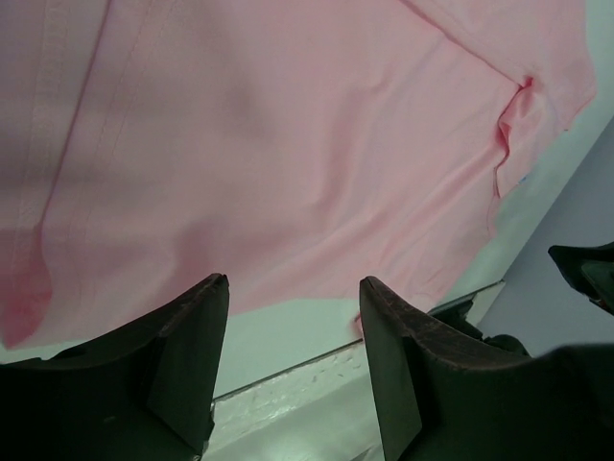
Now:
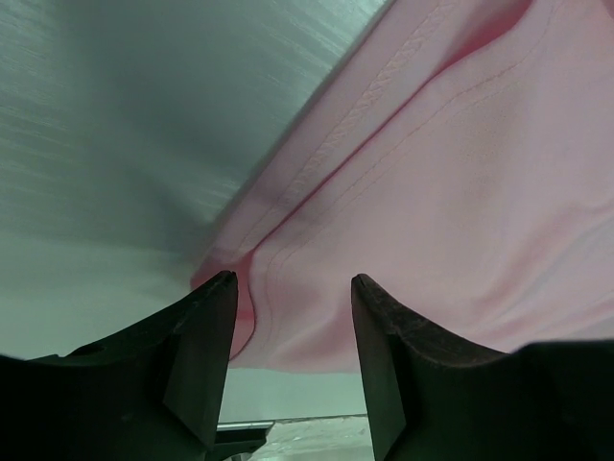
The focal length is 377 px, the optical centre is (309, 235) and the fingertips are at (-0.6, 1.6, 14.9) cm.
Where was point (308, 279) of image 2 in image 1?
[124, 237]
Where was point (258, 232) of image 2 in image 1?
[30, 204]
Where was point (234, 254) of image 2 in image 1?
[15, 233]
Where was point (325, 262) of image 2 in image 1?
[137, 219]
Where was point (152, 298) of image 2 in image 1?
out of view
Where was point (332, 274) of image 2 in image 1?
[152, 226]
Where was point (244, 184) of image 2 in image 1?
out of view
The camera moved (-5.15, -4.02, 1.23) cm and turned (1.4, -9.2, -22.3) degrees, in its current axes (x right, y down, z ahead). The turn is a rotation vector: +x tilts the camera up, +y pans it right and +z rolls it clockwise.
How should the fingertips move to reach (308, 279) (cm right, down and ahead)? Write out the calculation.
Same point in image 1: (124, 237)
Lens distortion: small
Corrected for the turn = (124, 237) rotated by (-1.4, 9.2, 22.3) degrees = (203, 191)
Disparity in x = 203 − 308 = -105 px
Pixels from centre = 203 − 309 = -106 px
Depth = (focal length × move right − pixels from centre × move ahead) / disparity = (377 × (-5.15) − (-106) × 1.23) / (-105) = (-1941.55 − (-130.38)) / (-105) = -1811.17 / (-105) = 17.2 cm
Right of the camera = (x − centre x) × depth / focal length = (308 − 309) × 17.2 / 377 = 0.0 cm
Down from the camera = (y − centre y) × depth / focal length = (279 − 235) × 17.2 / 377 = 2.0 cm
From the fingertips = (right, down, depth) − fingertips = (0.0, 2.0, 17.2) − (-0.6, 1.6, 14.9) = (0.6, 0.4, 2.3) cm
Between the fingers? no
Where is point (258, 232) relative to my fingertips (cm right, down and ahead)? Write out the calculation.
Same point in image 1: (30, 204)
Lens distortion: small
Corrected for the turn = (30, 204) rotated by (-1.4, 9.2, 22.3) degrees = (141, 133)
Disparity in x = 141 − 258 = -117 px
Pixels from centre = 141 − 309 = -168 px
Depth = (focal length × move right − pixels from centre × move ahead) / disparity = (377 × (-5.15) − (-168) × 1.23) / (-117) = (-1941.55 − (-206.64)) / (-117) = -1734.91 / (-117) = 14.8 cm
Right of the camera = (x − centre x) × depth / focal length = (258 − 309) × 14.8 / 377 = -2.0 cm
Down from the camera = (y − centre y) × depth / focal length = (232 − 235) × 14.8 / 377 = -0.1 cm
From the fingertips = (right, down, depth) − fingertips = (-2.0, -0.1, 14.8) − (-0.6, 1.6, 14.9) = (-1.4, -1.7, -0.1) cm
Between the fingers? maybe
